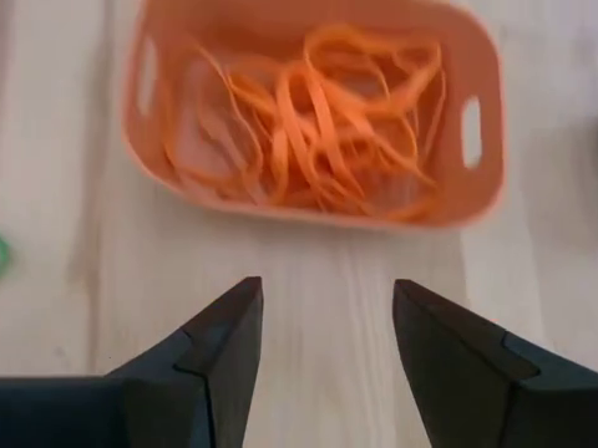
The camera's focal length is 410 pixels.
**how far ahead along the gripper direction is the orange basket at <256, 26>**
About 4.7 inches.

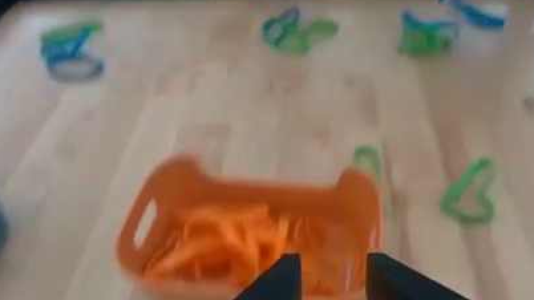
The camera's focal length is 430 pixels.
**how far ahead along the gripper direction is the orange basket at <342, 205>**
About 7.3 inches.

